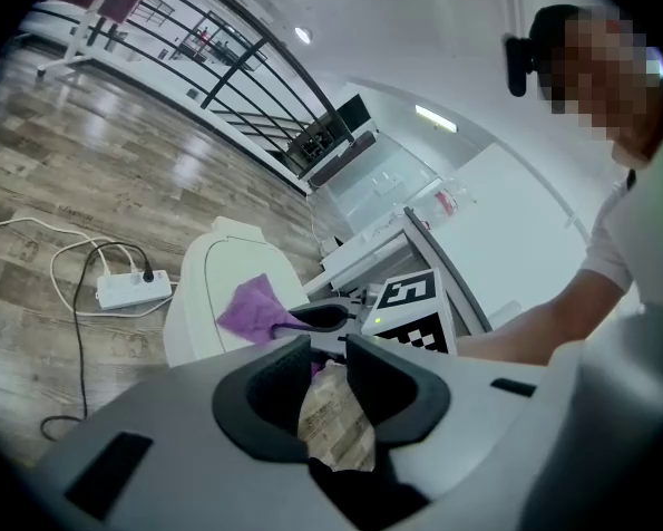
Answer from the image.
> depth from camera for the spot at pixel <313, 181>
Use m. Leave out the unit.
2.264
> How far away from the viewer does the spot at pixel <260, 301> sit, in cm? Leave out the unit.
19.6
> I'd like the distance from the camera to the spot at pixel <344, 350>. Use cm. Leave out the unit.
14.8
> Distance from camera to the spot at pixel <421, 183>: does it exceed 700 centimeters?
No
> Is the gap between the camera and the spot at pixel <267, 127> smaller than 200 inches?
Yes
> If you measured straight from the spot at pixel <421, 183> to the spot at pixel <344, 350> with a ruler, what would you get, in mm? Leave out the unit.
4189
